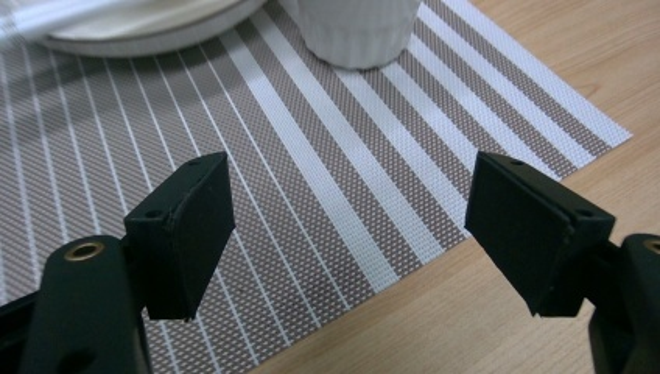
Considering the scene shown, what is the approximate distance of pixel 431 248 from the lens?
0.140m

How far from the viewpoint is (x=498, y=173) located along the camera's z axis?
0.305 feet

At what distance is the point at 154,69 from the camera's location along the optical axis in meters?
0.187

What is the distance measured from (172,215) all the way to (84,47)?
142 mm

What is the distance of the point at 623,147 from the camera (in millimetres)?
164

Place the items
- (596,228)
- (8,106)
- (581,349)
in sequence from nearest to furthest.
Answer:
(596,228), (581,349), (8,106)

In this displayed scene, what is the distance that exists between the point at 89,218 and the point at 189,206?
100mm

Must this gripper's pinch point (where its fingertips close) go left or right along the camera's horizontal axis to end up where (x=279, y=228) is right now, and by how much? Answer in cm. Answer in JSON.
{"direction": "left", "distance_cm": 2.6}

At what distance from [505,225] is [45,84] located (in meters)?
0.230

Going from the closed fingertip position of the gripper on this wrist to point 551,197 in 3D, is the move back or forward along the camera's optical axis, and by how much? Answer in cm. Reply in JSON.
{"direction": "back", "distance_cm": 3.0}

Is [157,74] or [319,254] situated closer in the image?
[319,254]

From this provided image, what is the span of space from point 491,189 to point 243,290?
0.096 m

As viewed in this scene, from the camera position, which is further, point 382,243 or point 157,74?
point 157,74

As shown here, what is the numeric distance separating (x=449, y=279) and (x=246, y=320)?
0.080m

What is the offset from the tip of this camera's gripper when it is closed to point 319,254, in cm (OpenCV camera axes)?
(-0.9, 3.2, 3.1)

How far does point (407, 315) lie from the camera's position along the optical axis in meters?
0.128

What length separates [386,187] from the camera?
0.153 m

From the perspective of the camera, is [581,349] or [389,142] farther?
[389,142]

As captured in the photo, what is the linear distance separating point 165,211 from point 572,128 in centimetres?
18.7

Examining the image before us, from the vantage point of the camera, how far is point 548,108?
6.86 inches

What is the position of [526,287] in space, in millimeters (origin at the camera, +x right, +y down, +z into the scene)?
(49, 25, 83)

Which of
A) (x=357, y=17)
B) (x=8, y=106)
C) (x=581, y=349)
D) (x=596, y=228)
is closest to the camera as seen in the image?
(x=596, y=228)

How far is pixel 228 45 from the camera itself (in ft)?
0.640

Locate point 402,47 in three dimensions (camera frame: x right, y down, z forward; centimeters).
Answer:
(4.0, -7.7, 18.5)

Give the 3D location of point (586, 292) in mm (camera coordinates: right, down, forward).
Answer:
(56, 23, 73)

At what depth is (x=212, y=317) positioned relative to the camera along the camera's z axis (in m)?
0.128

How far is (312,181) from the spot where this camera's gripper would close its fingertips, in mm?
48
